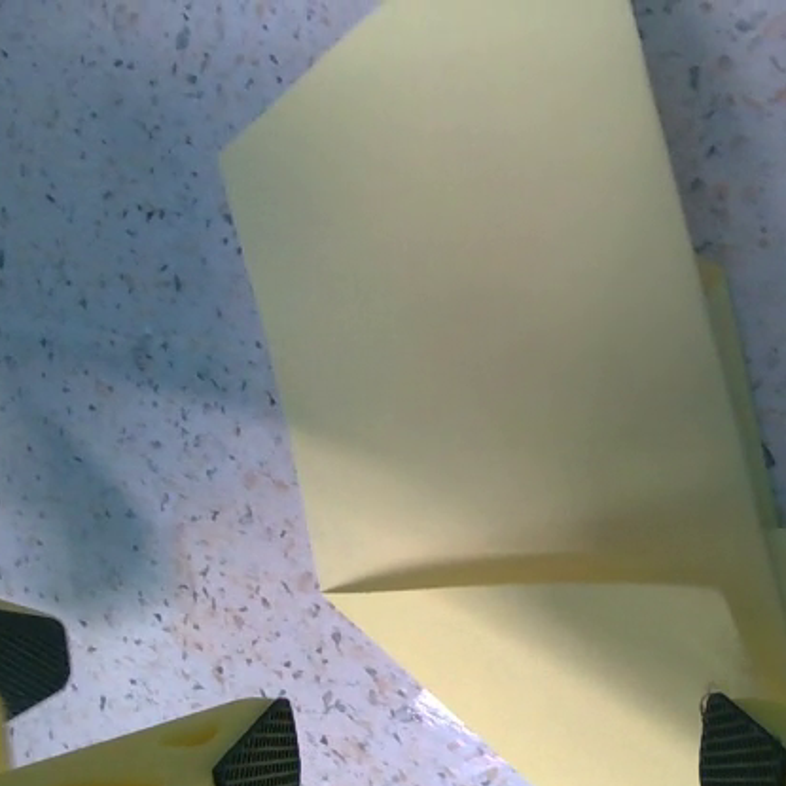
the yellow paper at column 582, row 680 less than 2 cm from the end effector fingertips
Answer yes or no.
no
